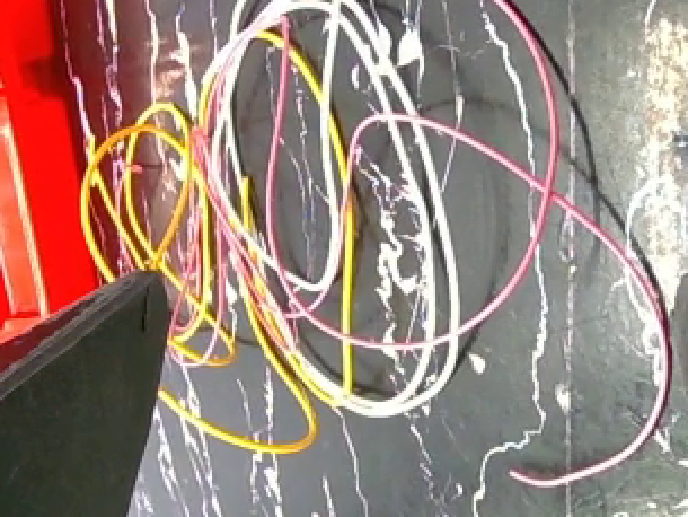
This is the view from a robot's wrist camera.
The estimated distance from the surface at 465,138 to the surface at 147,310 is 7.9 cm.
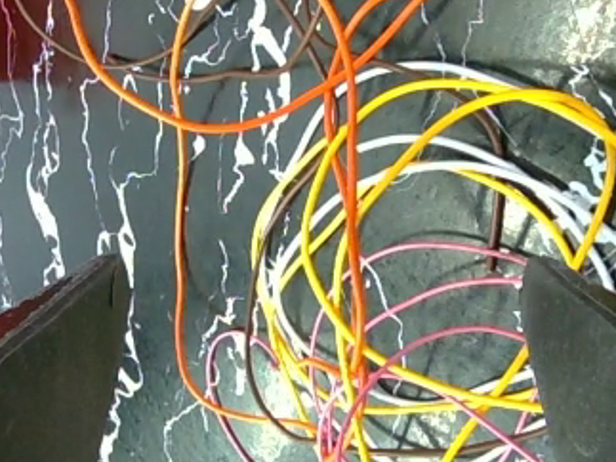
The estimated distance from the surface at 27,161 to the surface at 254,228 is 14.3 cm.
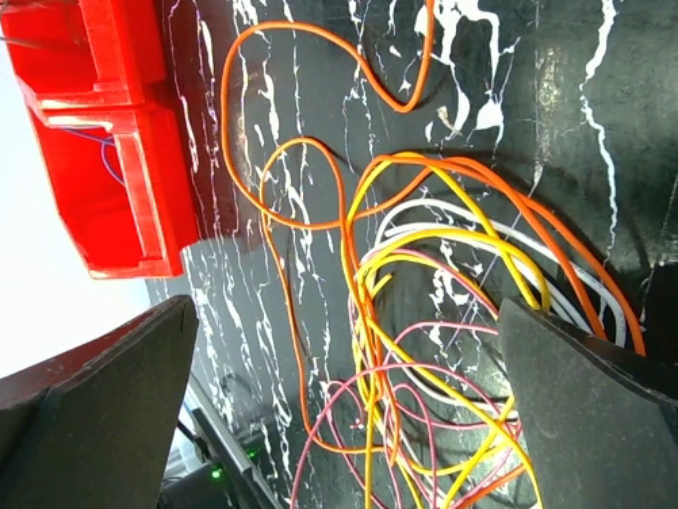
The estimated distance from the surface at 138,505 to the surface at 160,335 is 3.6 cm.
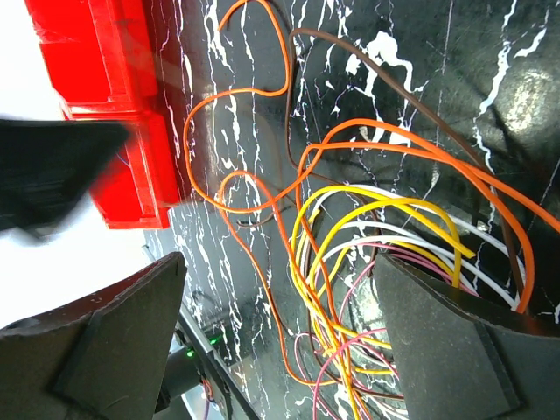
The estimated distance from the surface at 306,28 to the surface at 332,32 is 1.5 cm.
